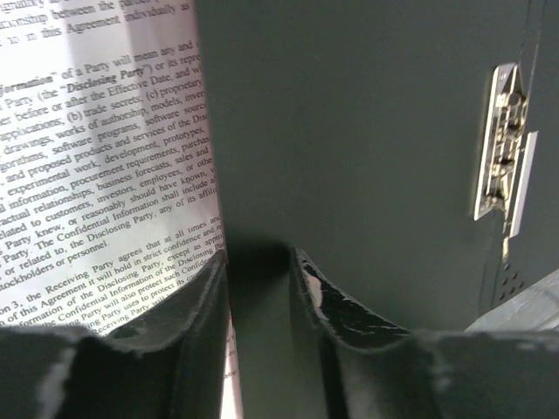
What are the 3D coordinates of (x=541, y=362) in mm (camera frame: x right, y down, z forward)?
(22, 13, 33)

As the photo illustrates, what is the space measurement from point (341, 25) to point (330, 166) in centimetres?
6.0

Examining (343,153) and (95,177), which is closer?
(95,177)

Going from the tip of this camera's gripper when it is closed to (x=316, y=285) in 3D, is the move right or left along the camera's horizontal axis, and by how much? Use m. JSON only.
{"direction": "right", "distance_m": 0.018}

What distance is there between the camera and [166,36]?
0.129 metres

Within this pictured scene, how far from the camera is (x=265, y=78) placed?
14.7 centimetres

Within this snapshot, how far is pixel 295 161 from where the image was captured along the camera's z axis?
0.166 meters

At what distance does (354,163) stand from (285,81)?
0.185 ft

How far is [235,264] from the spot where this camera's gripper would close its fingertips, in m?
0.016

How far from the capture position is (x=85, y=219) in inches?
5.21

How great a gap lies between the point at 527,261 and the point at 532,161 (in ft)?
0.325

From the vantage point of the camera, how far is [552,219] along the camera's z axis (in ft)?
1.104

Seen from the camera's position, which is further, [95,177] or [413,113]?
[413,113]

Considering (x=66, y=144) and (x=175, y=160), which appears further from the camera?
(x=175, y=160)

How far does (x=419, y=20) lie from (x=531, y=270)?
0.269m

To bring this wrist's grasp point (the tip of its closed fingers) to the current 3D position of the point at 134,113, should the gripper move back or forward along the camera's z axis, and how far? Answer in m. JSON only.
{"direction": "back", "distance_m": 0.018}

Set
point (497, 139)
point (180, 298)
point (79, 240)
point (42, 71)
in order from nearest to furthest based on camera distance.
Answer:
point (180, 298), point (42, 71), point (79, 240), point (497, 139)

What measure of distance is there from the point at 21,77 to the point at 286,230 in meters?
0.114

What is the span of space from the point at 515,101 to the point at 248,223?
0.200 meters

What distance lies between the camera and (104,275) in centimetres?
14.1

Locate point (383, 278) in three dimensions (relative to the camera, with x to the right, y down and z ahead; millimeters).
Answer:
(61, 41, 227)

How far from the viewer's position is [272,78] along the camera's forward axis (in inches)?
5.86

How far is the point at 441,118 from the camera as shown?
21.5 cm

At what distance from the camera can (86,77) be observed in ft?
0.393

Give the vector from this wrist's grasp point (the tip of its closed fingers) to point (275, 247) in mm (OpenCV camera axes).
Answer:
(6, -2, 22)

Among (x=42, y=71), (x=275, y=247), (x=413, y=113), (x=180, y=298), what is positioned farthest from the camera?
(x=413, y=113)

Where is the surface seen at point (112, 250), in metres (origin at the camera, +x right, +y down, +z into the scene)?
(-0.064, 0.016, 0.140)
